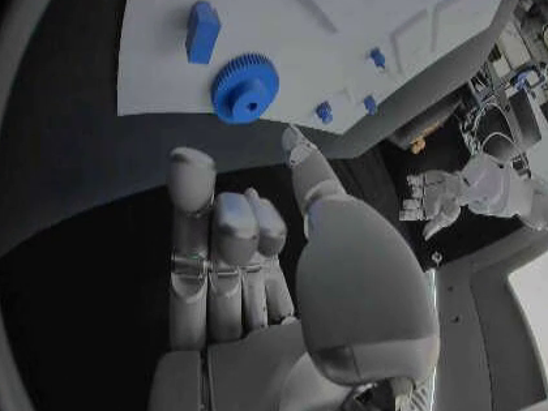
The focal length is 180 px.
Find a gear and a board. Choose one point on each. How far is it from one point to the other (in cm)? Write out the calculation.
Gear: pixel (244, 88), depth ≈ 11.8 cm
Board: pixel (302, 24), depth ≈ 10.4 cm
Difference across the image ≈ 5.9 cm
Depth difference = 11.8 − 10.4 = 1.4 cm
Straight-line distance = √(difference across the image² + depth difference²) = √(5.9² + 1.4²) = 6.1 cm
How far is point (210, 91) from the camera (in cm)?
12.1
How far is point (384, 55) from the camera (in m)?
0.17
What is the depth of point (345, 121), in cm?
32.1
